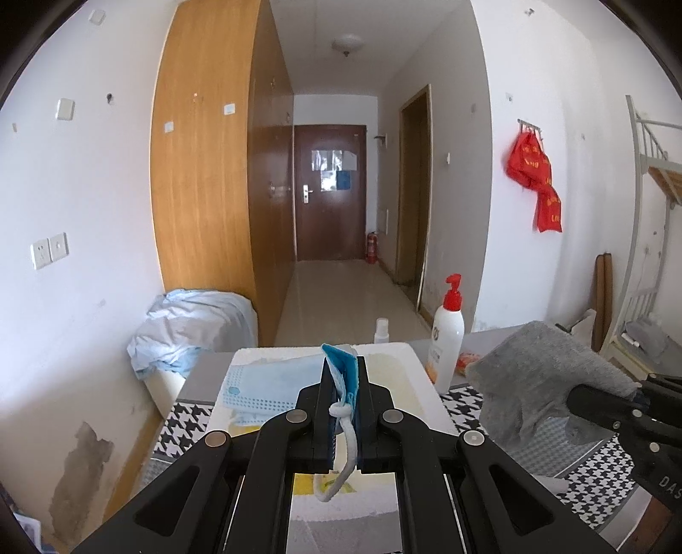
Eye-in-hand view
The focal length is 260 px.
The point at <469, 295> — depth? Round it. Roughly 151 cm.
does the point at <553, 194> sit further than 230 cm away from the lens Nope.
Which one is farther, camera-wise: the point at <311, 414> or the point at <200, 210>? The point at <200, 210>.
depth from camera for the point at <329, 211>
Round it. Roughly 366 cm.
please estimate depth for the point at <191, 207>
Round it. Roughly 115 cm.
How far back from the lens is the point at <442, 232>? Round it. Roughly 182 cm.
